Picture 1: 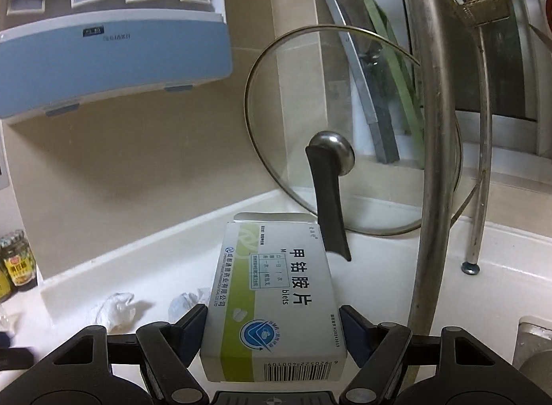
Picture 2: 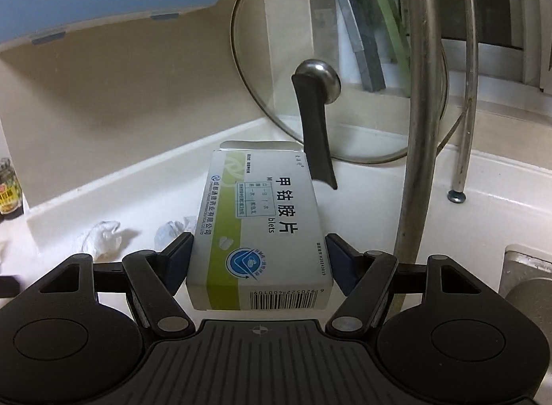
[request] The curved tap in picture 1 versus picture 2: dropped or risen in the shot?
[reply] dropped
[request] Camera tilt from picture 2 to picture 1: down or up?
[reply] up
